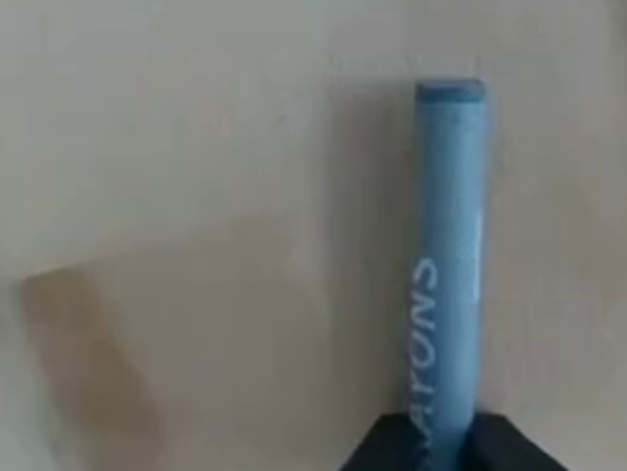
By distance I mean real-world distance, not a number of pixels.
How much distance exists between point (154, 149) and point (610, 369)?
0.063m

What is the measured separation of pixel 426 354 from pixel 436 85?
0.031 m

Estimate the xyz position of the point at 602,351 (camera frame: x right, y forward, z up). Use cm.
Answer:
(3.6, 10.1, -1.5)

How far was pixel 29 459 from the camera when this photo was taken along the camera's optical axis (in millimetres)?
118

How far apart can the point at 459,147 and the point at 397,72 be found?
1.2 cm

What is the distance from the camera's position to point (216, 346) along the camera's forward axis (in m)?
0.109

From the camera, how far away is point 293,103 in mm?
99

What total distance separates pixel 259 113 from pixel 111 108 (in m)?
0.018

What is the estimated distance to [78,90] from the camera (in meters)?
0.103

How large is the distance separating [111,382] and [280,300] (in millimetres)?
27

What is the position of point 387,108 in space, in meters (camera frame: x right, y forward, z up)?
(0.009, 0.098, 0.015)

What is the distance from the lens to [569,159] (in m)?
0.096

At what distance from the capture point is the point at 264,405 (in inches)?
4.33

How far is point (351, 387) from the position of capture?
107 millimetres

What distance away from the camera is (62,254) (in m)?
0.109

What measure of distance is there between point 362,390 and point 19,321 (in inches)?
1.83

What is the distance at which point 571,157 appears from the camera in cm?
9.6

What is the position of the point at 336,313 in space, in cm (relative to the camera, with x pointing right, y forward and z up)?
(0.3, 10.5, -1.0)
